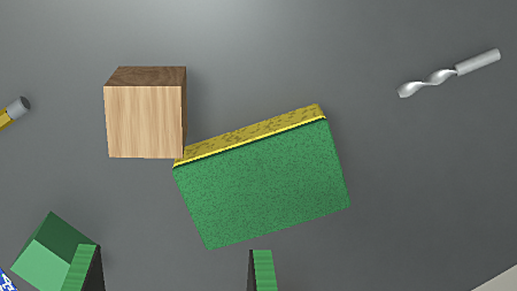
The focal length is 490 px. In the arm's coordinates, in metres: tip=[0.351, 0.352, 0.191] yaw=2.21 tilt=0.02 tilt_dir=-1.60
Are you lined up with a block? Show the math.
Block: pixel (146, 112)
Going straight down, the gripper lands at: (198, 103)
Gap right in the image ≈ -0.025 m
Gap up in the image ≈ 0.008 m
Image right, in the arm's axes = (cos(yaw), sin(yaw)) = (cos(2.21), sin(2.21)) = (-0.597, 0.803)
Image up, in the arm's axes = (-sin(yaw), cos(yaw)) = (-0.803, -0.597)
Move = gap right * image right + gap up * image up = -0.025 * (-0.597, 0.803) + 0.008 * (-0.803, -0.597) = (0.009, -0.025) m
Target = tip + move = (0.351, 0.352) + (0.009, -0.025) = (0.360, 0.327) m
Distance to move = sqrt(0.009^2 + (-0.025)^2) = 0.027 m
Lined up (within 0.02 m)? 0.027 >= 0.02, so no
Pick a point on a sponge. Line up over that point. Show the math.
Sponge: pixel (262, 177)
Going straight down, the gripper lands at: (198, 103)
Gap right in the image ≈ 0.037 m
Gap up in the image ≈ -0.032 m
Image right, in the arm's axes = (cos(yaw), sin(yaw)) = (cos(2.21), sin(2.21)) = (-0.597, 0.803)
Image up, in the arm's axes = (-sin(yaw), cos(yaw)) = (-0.803, -0.597)
Move = gap right * image right + gap up * image up = 0.037 * (-0.597, 0.803) + (-0.032) * (-0.803, -0.597) = (0.004, 0.049) m
Target = tip + move = (0.351, 0.352) + (0.004, 0.049) = (0.355, 0.401) m
Distance to move = sqrt(0.004^2 + 0.049^2) = 0.049 m
Already lined up (within 0.02 m)? 0.049 >= 0.02, so no
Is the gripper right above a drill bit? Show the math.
Drill bit: pixel (448, 73)
Going straight down, the gripper lands at: (198, 103)
Gap right in the image ≈ 0.151 m
Gap up in the image ≈ 0.024 m
Image right, in the arm's axes = (cos(yaw), sin(yaw)) = (cos(2.21), sin(2.21)) = (-0.597, 0.803)
Image up, in the arm's axes = (-sin(yaw), cos(yaw)) = (-0.803, -0.597)
Move = gap right * image right + gap up * image up = 0.151 * (-0.597, 0.803) + 0.024 * (-0.803, -0.597) = (-0.109, 0.107) m
Target = tip + move = (0.351, 0.352) + (-0.109, 0.107) = (0.242, 0.459) m
Distance to move = sqrt((-0.109)^2 + 0.107^2) = 0.153 m
Lined up (within 0.02 m)? 0.153 >= 0.02, so no
